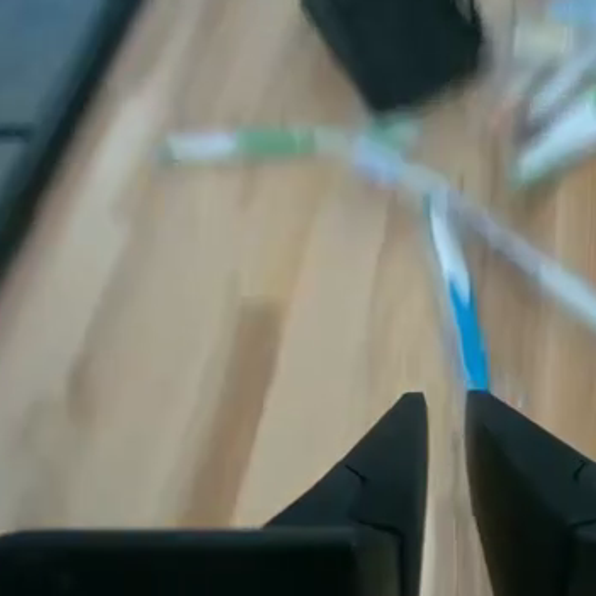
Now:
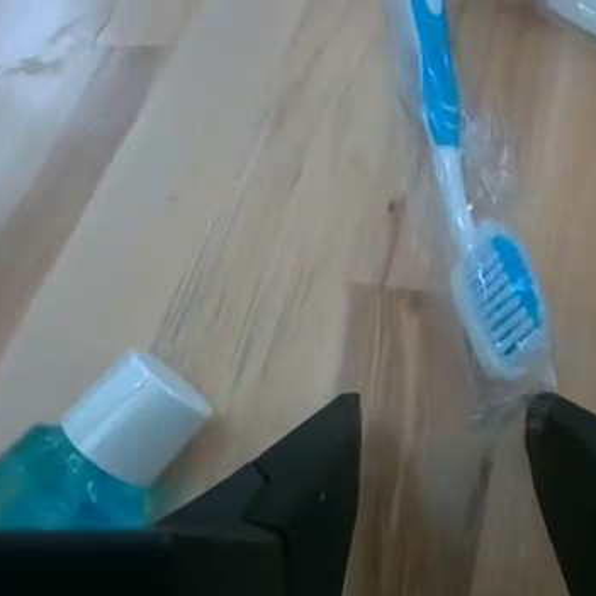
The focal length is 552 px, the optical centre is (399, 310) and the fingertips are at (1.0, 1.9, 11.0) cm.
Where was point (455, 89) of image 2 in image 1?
[485, 361]
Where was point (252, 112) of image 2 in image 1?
[352, 366]
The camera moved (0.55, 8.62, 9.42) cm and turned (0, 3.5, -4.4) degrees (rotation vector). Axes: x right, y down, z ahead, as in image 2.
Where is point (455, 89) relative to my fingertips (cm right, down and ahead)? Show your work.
Same point in image 1: (485, 361)
Lens distortion: small
With the camera's turn undone = (485, 361) rotated by (0, -3.5, 4.4) degrees = (447, 366)
Parallax in y = 366 - 89 = 277 px
Pixels from centre = 366 - 310 = 56 px
Depth = (focal length * move down - pixels from centre * move ahead) / parallax = (552 * 8.62 - 56 * 9.42) / 277 = (4758.24 - 527.52) / 277 = 4230.72 / 277 = 15.3 cm
Right of the camera = (x - centre x) * depth / focal length = (455 - 399) * 15.3 / 552 = 1.6 cm
Down from the camera = (y - centre y) * depth / focal length = (89 - 310) * 15.3 / 552 = -6.1 cm
Offset = (right, down, depth) - fingertips = (1.6, -6.1, 15.3) - (1.0, 1.9, 11.0) = (0.6, -8.0, 4.3) cm
Is that point where the fingertips would close? no
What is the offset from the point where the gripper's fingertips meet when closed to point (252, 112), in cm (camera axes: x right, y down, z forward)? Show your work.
Same point in image 1: (352, 366)
Lens distortion: small
With the camera's turn undone = (352, 366) rotated by (0, -3.5, 4.4) degrees = (314, 361)
Parallax in y = 361 - 112 = 249 px
Pixels from centre = 361 - 310 = 51 px
Depth = (focal length * move down - pixels from centre * move ahead) / parallax = (552 * 8.62 - 51 * 9.42) / 249 = (4758.24 - 480.42) / 249 = 4277.82 / 249 = 17.2 cm
Right of the camera = (x - centre x) * depth / focal length = (252 - 399) * 17.2 / 552 = -4.6 cm
Down from the camera = (y - centre y) * depth / focal length = (112 - 310) * 17.2 / 552 = -6.2 cm
Offset = (right, down, depth) - fingertips = (-4.6, -6.2, 17.2) - (1.0, 1.9, 11.0) = (-5.6, -8.1, 6.2) cm
Is that point where the fingertips would close? no
